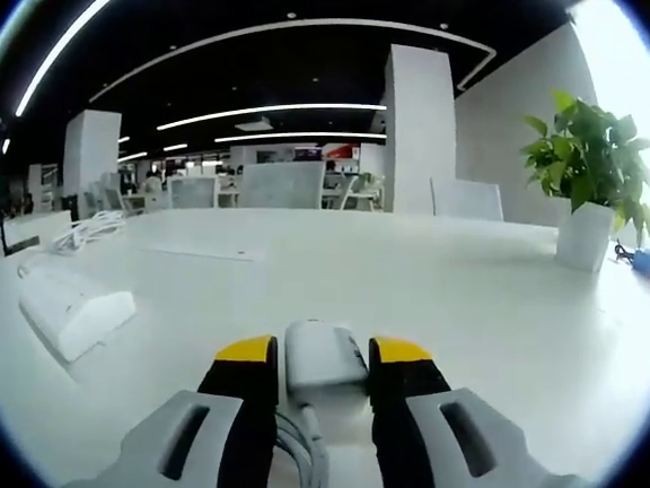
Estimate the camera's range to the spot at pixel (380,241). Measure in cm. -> 45.0
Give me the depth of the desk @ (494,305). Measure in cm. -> 19.1
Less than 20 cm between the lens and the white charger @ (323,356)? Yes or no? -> yes
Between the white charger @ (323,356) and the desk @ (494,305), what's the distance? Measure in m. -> 0.198
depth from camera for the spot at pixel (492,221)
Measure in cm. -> 80.4
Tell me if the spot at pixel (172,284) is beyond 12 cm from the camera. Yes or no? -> yes
